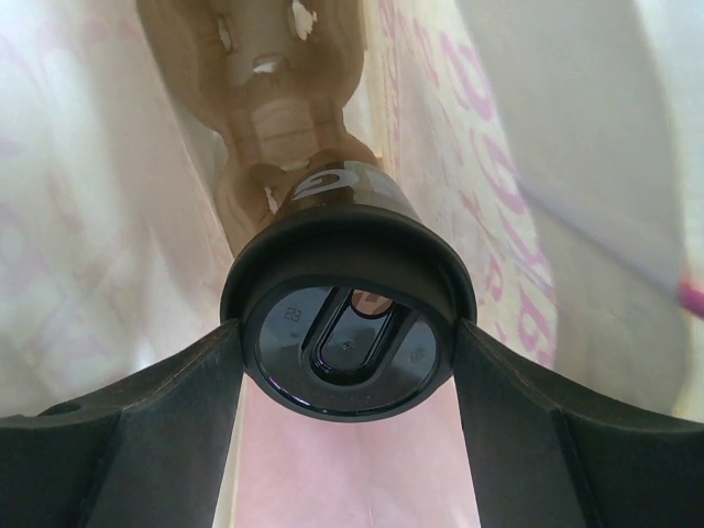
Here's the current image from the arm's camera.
> Now find how far the spot at pixel (219,364) is from the spot at pixel (530,372). Answer in centimeters. Roughly is fine.
8 cm
> The spot at pixel (292,53) or the spot at pixel (536,459), which one's closer?
the spot at pixel (536,459)
> depth check: the spot at pixel (596,419) vs the spot at pixel (530,372), which is farther
the spot at pixel (530,372)
> Checking: how far is the spot at pixel (219,364) from my camera right now, in centimeters? Roughly is fine.
12 cm
> Please tell me the depth of the spot at pixel (6,431) as seen from the camera. Answer in centimeters. Roughly is fine.
5 cm
> What's the camera depth reading for the spot at pixel (367,293), in centimeters? Roughly is fine.
13 cm
